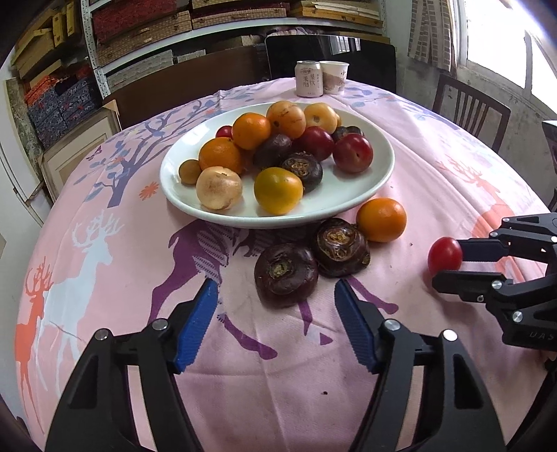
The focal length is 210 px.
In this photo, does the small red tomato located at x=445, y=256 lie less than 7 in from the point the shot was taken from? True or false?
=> true
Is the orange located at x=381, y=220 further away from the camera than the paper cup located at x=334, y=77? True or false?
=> false
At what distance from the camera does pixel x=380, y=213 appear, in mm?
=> 141
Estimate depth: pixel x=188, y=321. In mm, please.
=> 77
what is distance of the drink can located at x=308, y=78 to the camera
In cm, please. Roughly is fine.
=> 39
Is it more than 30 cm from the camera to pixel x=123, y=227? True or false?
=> false
